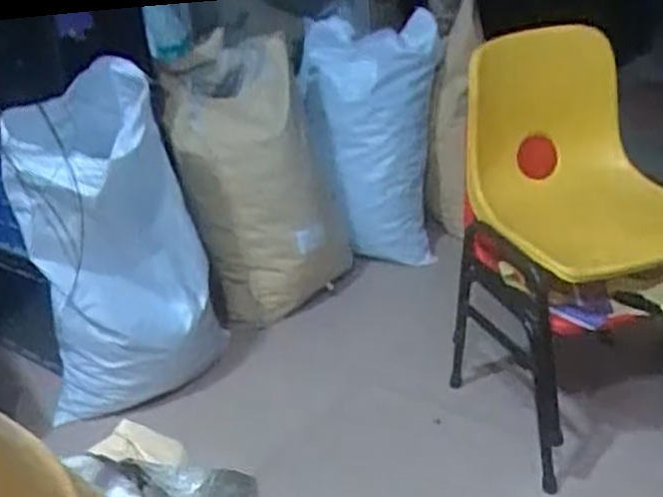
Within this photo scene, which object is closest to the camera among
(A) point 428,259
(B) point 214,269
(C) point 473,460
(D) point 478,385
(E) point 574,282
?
(E) point 574,282

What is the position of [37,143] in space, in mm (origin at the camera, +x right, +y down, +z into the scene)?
(-532, -190, 1388)

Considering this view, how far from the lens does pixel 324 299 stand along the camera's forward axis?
1879 mm

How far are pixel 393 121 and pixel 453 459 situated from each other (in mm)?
984

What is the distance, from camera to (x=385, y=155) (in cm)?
224.2

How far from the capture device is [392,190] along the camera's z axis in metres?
2.178

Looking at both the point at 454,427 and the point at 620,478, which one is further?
the point at 454,427

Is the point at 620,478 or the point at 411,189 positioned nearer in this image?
the point at 620,478

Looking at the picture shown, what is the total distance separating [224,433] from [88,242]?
47.9cm

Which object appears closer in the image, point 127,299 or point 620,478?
point 620,478

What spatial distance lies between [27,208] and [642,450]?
3.993 feet

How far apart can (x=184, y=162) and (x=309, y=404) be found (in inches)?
26.99

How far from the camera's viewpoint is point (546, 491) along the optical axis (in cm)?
137.1

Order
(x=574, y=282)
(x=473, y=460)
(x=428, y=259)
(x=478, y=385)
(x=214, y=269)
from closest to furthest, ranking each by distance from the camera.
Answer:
(x=574, y=282) → (x=473, y=460) → (x=478, y=385) → (x=214, y=269) → (x=428, y=259)

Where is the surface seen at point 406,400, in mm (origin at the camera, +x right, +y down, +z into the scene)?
(156, 315, 1620)

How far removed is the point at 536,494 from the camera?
1.371 m

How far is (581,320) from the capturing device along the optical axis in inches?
53.83

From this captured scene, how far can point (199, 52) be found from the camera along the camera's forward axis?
255.4 centimetres

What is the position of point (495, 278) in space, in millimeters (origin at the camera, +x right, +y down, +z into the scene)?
(299, 54, 1424)

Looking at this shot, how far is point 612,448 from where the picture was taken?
140.2 cm

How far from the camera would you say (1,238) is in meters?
1.819

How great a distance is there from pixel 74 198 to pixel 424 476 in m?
0.842

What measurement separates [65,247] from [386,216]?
3.405ft
